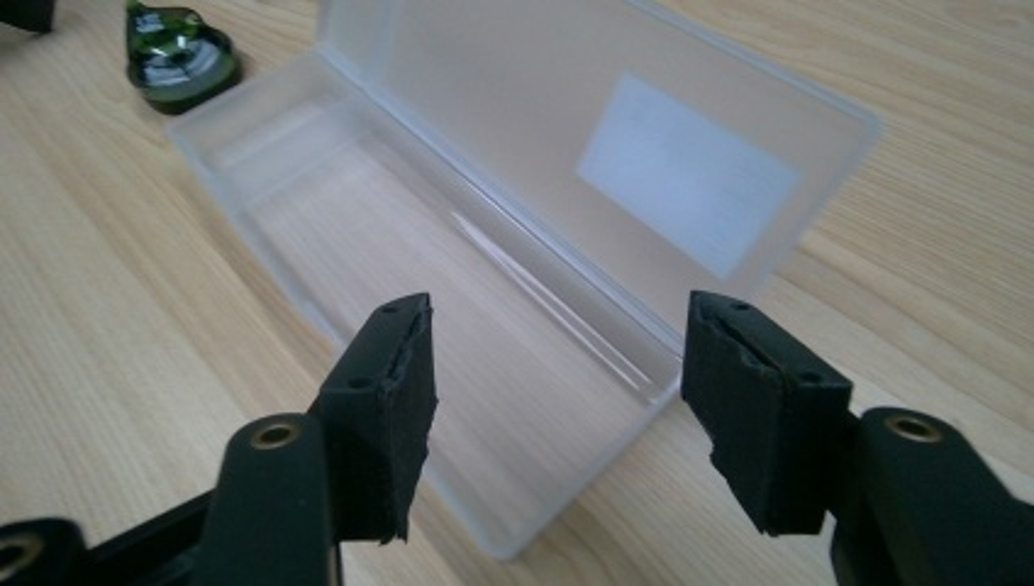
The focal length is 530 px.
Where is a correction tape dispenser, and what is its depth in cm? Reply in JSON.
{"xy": [176, 57], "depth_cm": 24.7}
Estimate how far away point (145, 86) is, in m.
0.241
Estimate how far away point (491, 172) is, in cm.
21.6
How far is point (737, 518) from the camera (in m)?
0.142
